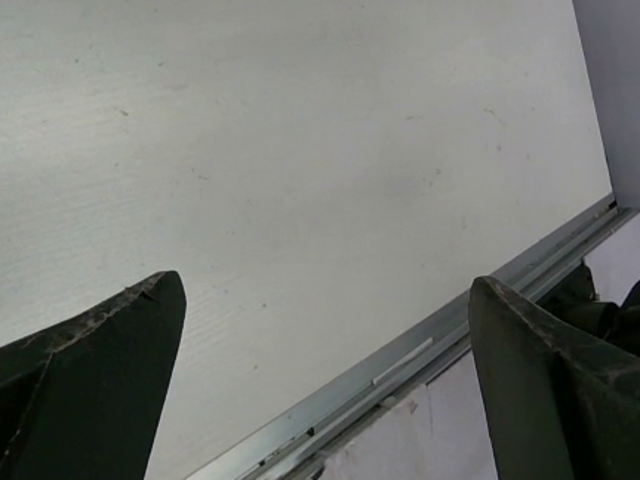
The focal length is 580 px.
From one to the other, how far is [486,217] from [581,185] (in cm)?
19.7

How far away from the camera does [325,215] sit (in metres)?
0.40

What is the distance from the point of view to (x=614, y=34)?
0.69 meters

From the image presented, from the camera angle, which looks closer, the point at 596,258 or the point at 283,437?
the point at 283,437

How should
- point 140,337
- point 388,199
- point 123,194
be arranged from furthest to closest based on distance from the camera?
point 388,199 > point 123,194 > point 140,337

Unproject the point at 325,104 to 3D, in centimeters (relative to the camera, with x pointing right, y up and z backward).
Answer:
(0.4, 9.6, -40.7)

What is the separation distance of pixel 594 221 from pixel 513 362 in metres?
0.65

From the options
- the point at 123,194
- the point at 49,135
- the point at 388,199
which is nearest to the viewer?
the point at 49,135

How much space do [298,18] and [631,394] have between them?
37.0cm

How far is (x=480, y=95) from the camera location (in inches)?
20.88

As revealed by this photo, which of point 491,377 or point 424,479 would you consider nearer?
point 491,377

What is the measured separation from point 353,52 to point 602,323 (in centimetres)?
32.8

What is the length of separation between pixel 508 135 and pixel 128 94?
0.38m

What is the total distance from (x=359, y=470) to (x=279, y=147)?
8.98 inches

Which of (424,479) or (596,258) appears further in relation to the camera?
(596,258)

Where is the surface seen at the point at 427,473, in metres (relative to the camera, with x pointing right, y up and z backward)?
(0.084, -0.181, -0.453)

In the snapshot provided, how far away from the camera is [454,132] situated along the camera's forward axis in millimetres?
502

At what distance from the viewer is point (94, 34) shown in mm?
305

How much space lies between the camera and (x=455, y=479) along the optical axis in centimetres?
47.6

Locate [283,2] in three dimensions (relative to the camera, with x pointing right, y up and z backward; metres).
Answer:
(-0.024, 0.160, -0.387)

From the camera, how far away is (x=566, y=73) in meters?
0.65

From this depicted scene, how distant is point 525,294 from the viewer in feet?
1.84

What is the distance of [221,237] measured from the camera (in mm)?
348
